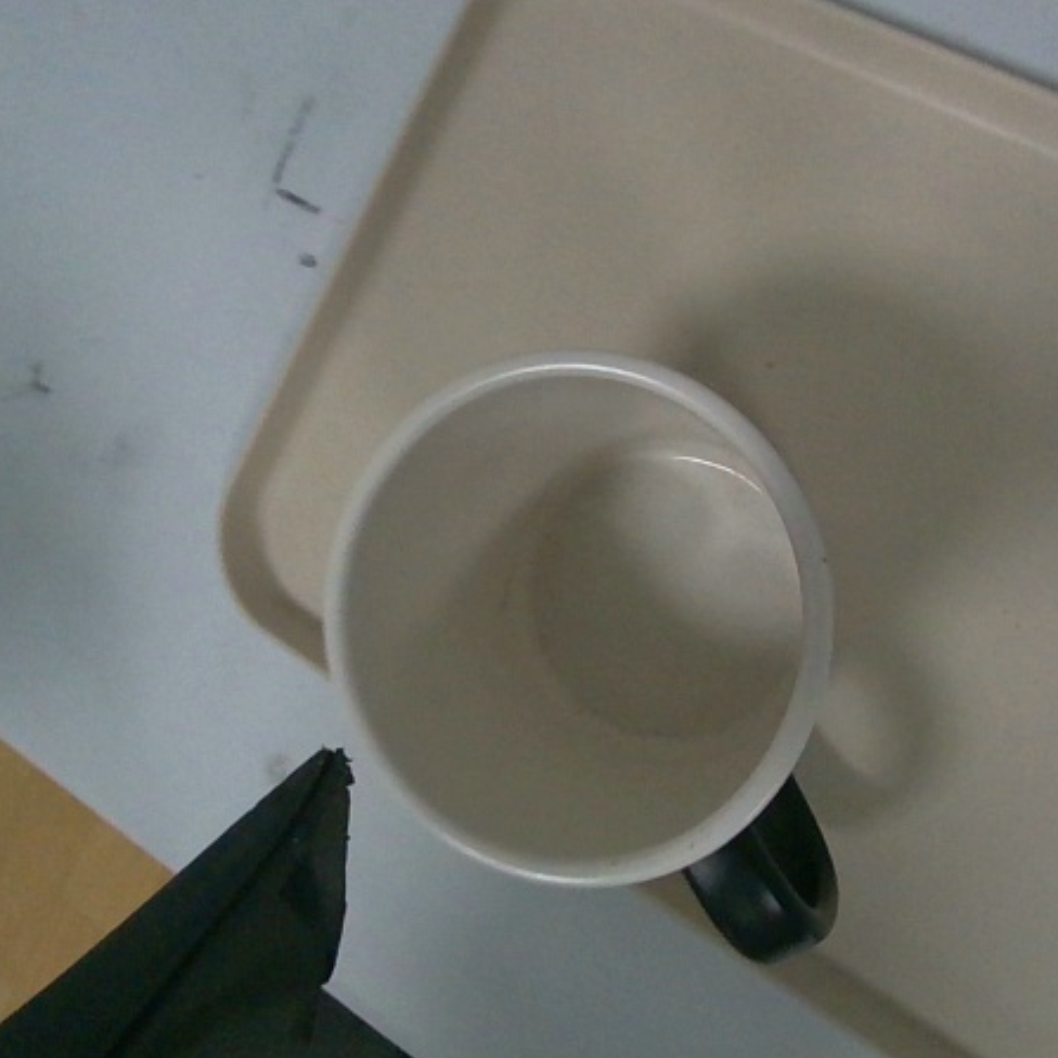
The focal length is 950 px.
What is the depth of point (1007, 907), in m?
0.23
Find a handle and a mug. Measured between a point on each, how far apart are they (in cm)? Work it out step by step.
Handle: at (765, 874), depth ≈ 18.4 cm
Mug: at (573, 652), depth ≈ 25.5 cm
Difference across the image ≈ 5.4 cm
Depth difference = 25.5 − 18.4 = 7.1 cm
Distance = √(difference across the image² + depth difference²) = √(5.4² + 7.1²) = 8.9 cm
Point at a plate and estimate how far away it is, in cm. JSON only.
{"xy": [997, 368], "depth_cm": 23.0}
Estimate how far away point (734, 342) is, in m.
0.25
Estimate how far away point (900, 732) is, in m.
0.23
